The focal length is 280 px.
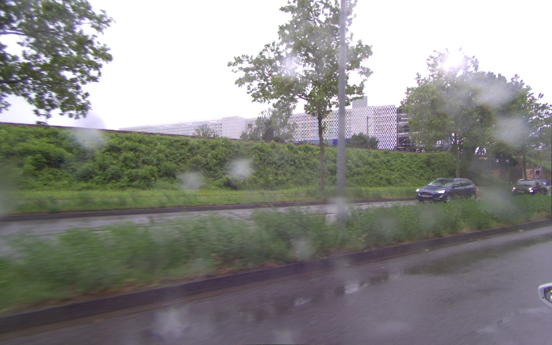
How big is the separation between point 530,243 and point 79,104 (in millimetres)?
18487

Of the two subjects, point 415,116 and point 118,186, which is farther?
point 415,116

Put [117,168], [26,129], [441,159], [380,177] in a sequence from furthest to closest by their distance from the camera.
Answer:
[441,159]
[380,177]
[26,129]
[117,168]

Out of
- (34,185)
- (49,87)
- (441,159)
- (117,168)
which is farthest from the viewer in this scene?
(441,159)

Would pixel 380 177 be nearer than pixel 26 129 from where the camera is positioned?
No

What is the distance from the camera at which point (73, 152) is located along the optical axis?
934 inches

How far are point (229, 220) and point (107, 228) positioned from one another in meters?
7.88

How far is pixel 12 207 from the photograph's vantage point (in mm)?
9237

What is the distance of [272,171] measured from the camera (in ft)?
99.2

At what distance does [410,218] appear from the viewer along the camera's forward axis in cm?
617

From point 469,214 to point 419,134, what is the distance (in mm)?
22175

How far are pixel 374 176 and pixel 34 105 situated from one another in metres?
33.3

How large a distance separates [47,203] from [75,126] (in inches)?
893

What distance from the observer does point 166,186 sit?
75.5 ft

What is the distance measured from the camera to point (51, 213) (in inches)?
360

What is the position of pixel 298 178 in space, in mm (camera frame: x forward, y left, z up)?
(30174, -2154, -406)

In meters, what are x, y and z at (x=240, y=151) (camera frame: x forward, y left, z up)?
(31.81, 4.19, 2.44)

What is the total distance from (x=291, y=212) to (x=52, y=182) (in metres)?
22.0

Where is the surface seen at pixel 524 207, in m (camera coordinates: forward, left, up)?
(8.85, -7.70, -0.98)

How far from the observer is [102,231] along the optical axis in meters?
10.5

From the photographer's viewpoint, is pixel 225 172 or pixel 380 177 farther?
pixel 380 177

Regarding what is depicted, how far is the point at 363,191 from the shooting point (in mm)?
17217

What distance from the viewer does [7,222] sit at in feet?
28.2
